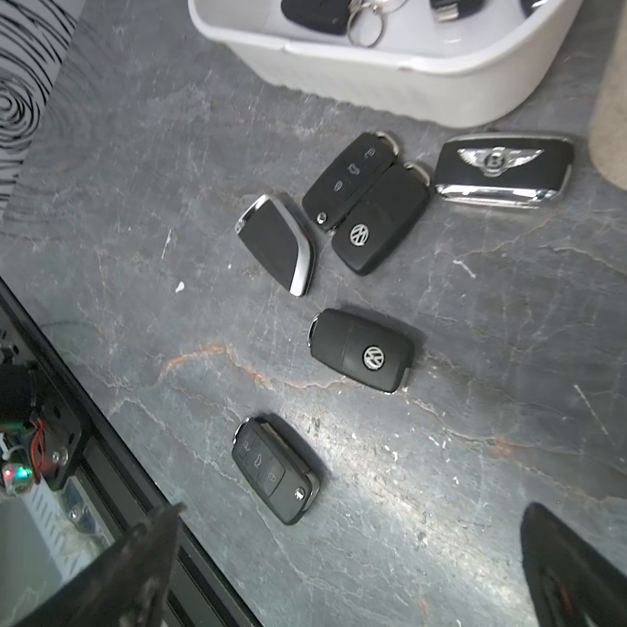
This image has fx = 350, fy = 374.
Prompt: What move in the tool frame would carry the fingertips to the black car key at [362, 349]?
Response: Right 0.2 in / down 0.8 in / forward 4.3 in

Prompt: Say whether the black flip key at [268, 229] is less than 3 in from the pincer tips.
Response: No

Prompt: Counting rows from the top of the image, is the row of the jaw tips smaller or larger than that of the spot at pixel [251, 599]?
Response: Smaller

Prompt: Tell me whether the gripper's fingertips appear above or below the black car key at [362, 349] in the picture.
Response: Below

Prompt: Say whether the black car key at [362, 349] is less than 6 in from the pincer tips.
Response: Yes

